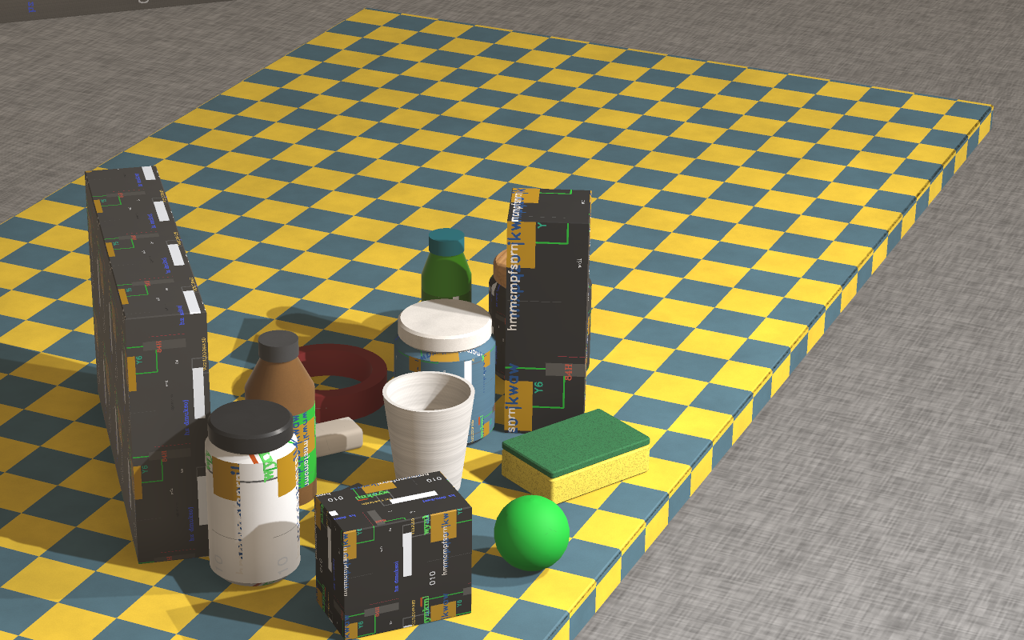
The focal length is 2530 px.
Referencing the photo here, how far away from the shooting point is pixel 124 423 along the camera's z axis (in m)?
1.854

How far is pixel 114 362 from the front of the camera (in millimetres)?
1889

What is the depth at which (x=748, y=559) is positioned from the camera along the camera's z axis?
322.5cm

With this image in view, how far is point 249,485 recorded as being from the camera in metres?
1.778

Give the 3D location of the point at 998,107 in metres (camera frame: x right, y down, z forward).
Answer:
(0.918, -0.401, 4.779)

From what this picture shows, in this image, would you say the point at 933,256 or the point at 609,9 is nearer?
the point at 933,256

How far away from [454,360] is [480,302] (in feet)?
0.987

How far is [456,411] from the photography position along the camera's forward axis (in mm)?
1905

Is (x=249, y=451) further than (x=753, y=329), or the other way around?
(x=753, y=329)

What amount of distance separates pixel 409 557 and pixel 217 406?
38.5 centimetres

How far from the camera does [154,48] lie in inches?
197.90

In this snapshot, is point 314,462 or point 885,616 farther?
point 885,616

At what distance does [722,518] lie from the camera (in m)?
3.323

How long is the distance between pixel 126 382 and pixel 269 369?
130 millimetres

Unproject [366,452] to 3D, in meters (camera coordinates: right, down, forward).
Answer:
(-0.115, 0.105, 2.009)

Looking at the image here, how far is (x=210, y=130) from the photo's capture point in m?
2.663

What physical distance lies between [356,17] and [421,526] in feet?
4.522
